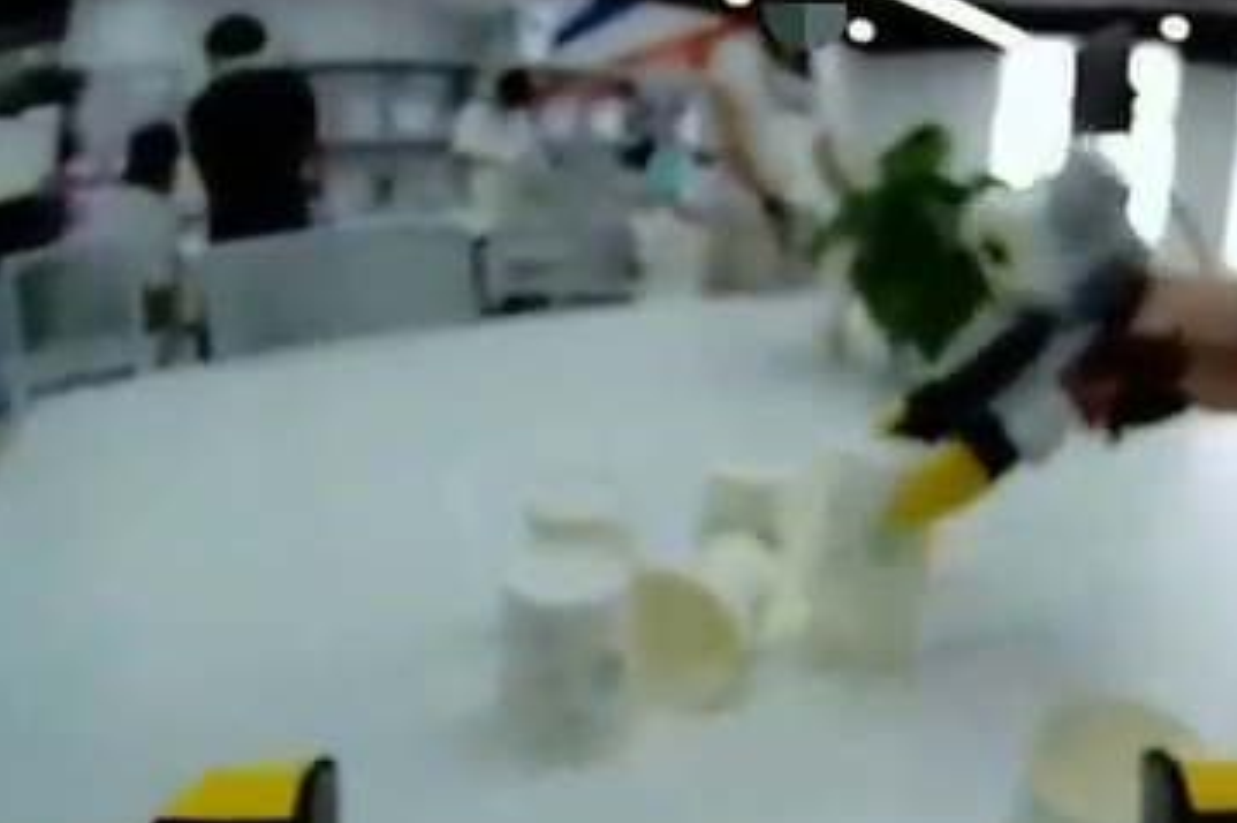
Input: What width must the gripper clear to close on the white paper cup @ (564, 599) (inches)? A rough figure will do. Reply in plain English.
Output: In reality, the white paper cup @ (564, 599) is 2 in wide.
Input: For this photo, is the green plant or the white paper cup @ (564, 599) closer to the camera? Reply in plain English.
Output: Weighing the green plant against the white paper cup @ (564, 599) for camera distance, the nearer is the white paper cup.
